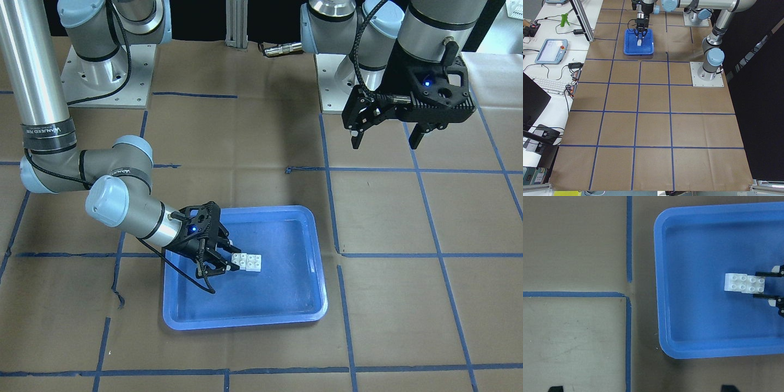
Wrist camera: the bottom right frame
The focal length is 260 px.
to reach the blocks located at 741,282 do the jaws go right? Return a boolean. True
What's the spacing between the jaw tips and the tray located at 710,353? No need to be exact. Roughly 33 cm
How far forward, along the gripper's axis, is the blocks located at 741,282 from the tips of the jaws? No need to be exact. Roughly 31 cm
